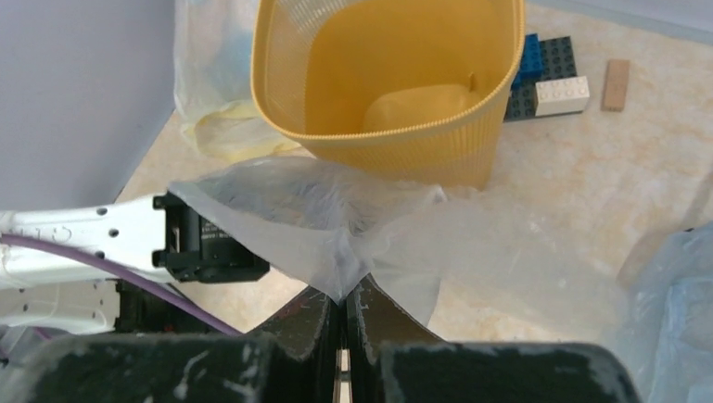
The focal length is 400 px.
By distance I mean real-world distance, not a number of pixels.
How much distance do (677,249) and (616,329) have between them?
114mm

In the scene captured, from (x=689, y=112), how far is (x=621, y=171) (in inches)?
4.72

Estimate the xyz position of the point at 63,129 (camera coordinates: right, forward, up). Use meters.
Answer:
(-0.528, 0.713, 0.131)

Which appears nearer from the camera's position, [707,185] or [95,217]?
[95,217]

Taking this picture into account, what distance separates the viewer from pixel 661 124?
1.768ft

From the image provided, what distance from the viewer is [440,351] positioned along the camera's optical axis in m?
0.03

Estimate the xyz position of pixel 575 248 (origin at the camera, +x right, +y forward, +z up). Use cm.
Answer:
(28.9, 52.7, -6.2)

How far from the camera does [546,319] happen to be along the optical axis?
0.51 metres

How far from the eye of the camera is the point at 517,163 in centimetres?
58.1

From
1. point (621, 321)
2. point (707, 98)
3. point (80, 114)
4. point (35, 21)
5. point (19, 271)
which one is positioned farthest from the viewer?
point (80, 114)

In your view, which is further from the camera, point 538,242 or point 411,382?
point 538,242

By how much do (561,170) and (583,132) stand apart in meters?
0.07

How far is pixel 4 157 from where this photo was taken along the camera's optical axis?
65.6 centimetres

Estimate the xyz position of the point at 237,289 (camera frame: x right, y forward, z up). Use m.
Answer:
(-0.195, 0.657, -0.144)

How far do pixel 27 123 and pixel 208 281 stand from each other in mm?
585

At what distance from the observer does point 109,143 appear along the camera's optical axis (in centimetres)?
79.4

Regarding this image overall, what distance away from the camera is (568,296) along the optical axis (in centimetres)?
50.0

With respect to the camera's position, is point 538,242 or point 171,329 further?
point 171,329

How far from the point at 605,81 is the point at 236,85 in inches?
22.09

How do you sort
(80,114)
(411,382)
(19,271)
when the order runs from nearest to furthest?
(411,382) → (19,271) → (80,114)

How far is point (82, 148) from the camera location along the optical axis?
2.482 feet

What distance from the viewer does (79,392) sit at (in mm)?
31

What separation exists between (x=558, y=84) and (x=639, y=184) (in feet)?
0.56
